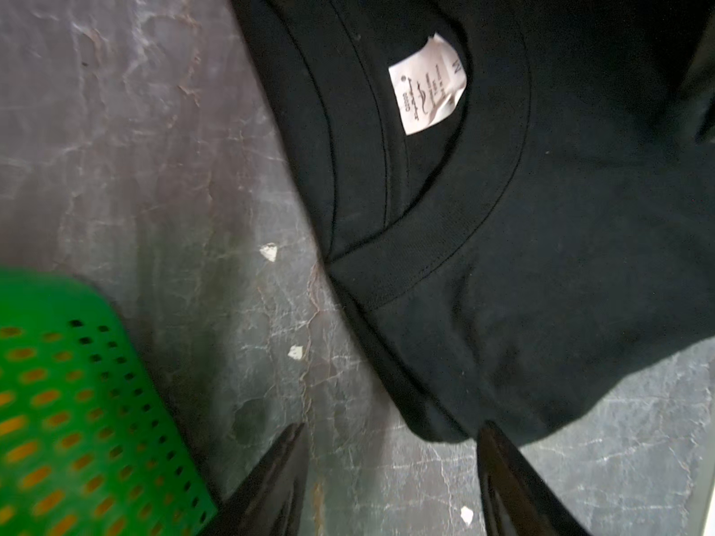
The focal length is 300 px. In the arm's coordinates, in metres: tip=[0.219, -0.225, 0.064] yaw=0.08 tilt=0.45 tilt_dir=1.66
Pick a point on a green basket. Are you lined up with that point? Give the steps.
Green basket: pixel (80, 462)
Going straight down, the gripper lands at: (392, 379)
Error right in the image ≈ -0.094 m
Error up in the image ≈ -0.005 m
Image right, in the arm's axes = (cos(yaw), sin(yaw)) = (cos(0.08), sin(0.08)) = (0.997, 0.080)
Image up, in the arm's axes = (-sin(yaw), cos(yaw)) = (-0.080, 0.997)
Move = error right × image right + error up × image up = -0.094 × (0.997, 0.080) + (-0.005) × (-0.080, 0.997) = (-0.093, -0.013) m
Target = tip + move = (0.219, -0.225) + (-0.093, -0.013) = (0.126, -0.238) m
Length of the move = √((-0.093)² + (-0.013)²) = 0.094 m
Lined up (within 0.02 m)? 0.094 ≥ 0.02, so no
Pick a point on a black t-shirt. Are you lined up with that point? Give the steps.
Black t-shirt: pixel (542, 240)
Going straight down, the gripper lands at: (392, 379)
Error right in the image ≈ 0.067 m
Error up in the image ≈ 0.060 m
Image right, in the arm's axes = (cos(yaw), sin(yaw)) = (cos(0.08), sin(0.08)) = (0.997, 0.080)
Image up, in the arm's axes = (-sin(yaw), cos(yaw)) = (-0.080, 0.997)
Move = error right × image right + error up × image up = 0.067 × (0.997, 0.080) + 0.060 × (-0.080, 0.997) = (0.062, 0.065) m
Target = tip + move = (0.219, -0.225) + (0.062, 0.065) = (0.281, -0.160) m
Length of the move = √(0.062² + 0.065²) = 0.090 m
Lined up (within 0.02 m)? 0.090 ≥ 0.02, so no
